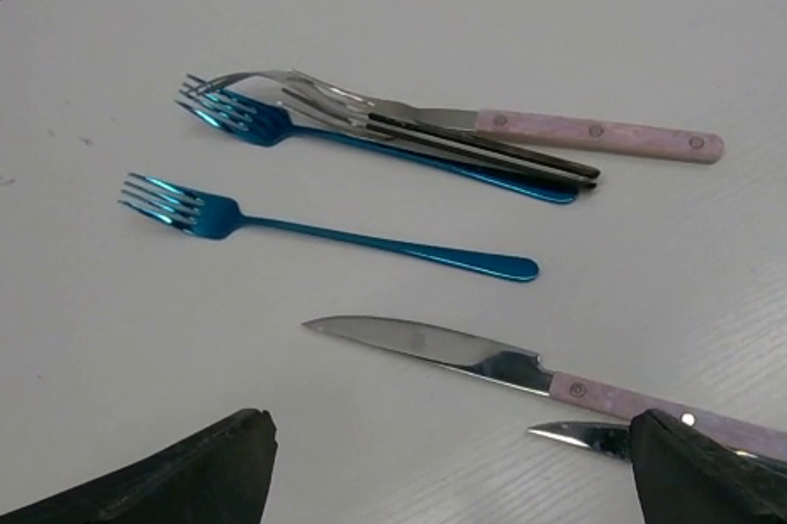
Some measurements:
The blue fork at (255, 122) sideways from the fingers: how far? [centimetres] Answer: left by 10.8 centimetres
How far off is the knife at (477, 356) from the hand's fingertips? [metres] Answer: 0.148 metres
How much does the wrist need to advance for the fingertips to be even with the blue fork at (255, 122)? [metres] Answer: 0.229 metres
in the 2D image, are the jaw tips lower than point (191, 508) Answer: no
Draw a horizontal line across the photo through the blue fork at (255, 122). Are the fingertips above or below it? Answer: below
